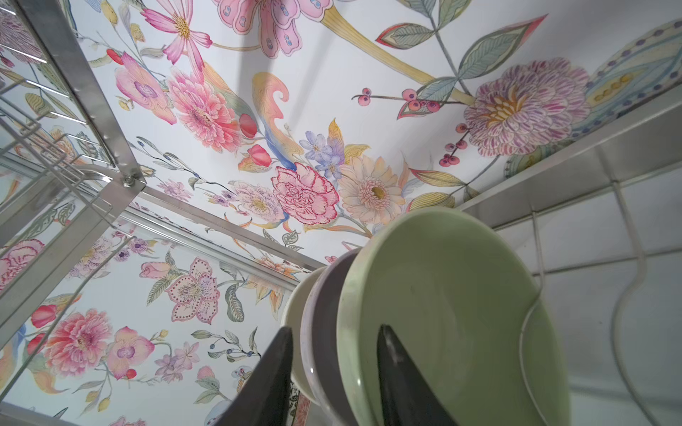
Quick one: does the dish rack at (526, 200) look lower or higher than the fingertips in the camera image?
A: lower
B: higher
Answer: B
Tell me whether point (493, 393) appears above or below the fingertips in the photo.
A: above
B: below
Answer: B
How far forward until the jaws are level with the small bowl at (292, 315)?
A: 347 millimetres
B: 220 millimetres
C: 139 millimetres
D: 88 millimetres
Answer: D
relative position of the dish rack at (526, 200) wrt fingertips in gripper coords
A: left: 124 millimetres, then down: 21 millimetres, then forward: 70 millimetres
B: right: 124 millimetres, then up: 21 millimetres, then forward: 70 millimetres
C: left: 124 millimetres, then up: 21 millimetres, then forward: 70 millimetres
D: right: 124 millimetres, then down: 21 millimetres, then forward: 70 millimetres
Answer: B
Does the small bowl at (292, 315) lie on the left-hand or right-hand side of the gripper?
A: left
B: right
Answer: A
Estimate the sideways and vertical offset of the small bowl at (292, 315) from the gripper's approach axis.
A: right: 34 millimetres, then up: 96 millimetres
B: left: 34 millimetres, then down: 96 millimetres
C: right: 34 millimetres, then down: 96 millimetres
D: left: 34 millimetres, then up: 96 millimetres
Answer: B
